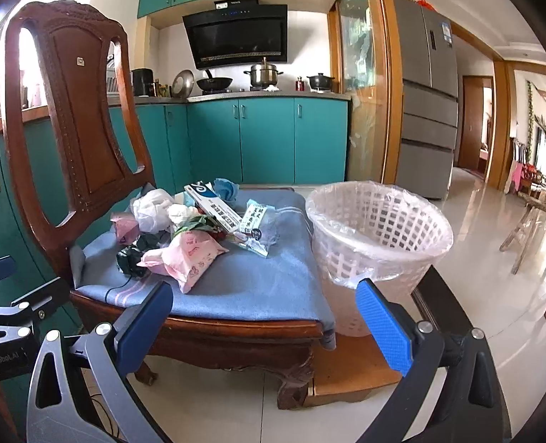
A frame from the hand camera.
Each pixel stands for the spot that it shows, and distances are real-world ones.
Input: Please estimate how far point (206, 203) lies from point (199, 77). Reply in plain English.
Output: The distance of point (206, 203) from point (199, 77) is about 1999 mm.
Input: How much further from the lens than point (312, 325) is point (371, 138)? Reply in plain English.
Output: From the camera, point (371, 138) is more distant than point (312, 325) by 981 mm.
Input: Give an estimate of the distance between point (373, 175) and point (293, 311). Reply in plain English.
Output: A straight line from point (373, 175) to point (293, 311) would be 1206 mm long.
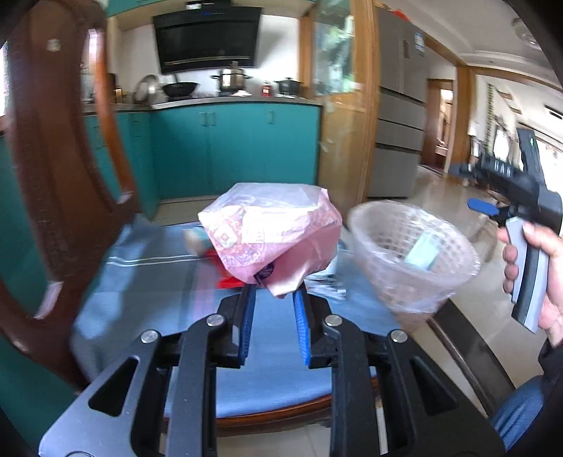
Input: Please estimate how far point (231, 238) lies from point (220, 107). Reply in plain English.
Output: The distance of point (231, 238) from point (220, 107) is about 1551 mm.
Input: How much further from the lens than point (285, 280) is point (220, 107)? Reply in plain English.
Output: From the camera, point (220, 107) is more distant than point (285, 280) by 1243 mm.
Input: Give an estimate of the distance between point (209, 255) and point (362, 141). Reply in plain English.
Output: A straight line from point (209, 255) to point (362, 141) would be 1079 mm long.
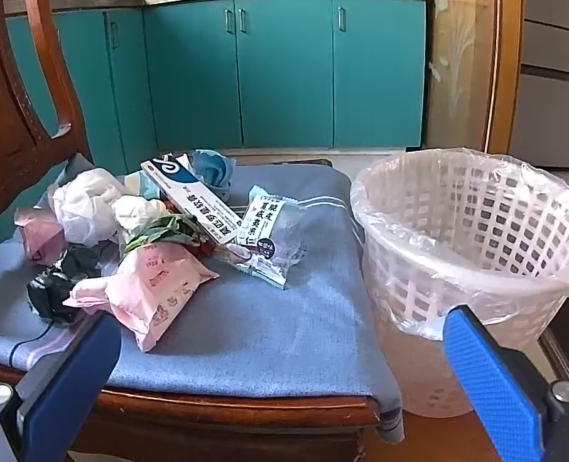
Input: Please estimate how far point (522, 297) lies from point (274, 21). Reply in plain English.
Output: The distance of point (522, 297) from point (274, 21) is about 1560 mm.
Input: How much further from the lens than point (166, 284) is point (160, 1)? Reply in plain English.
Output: From the camera, point (160, 1) is more distant than point (166, 284) by 1116 mm.
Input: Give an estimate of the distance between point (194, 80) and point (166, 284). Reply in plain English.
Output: A straight line from point (194, 80) to point (166, 284) would be 1531 mm long.
